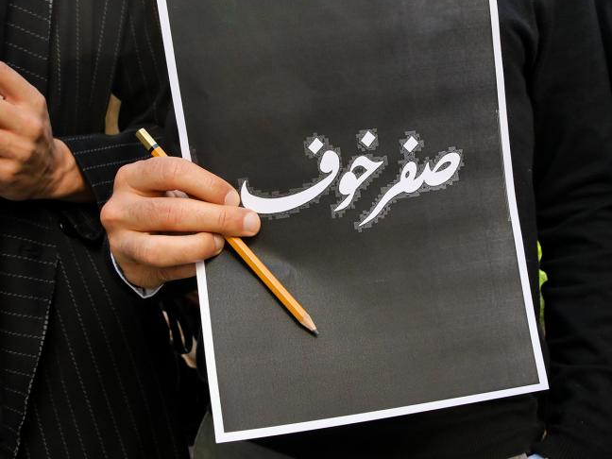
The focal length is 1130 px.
Query: How long is the wooden pencil at (246, 254) in reality (mm)?
Result: 196
Query: Which is nearer in depth, the wooden pencil at (246, 254) or the sweater sleeve at (578, 230)?
Result: wooden pencil
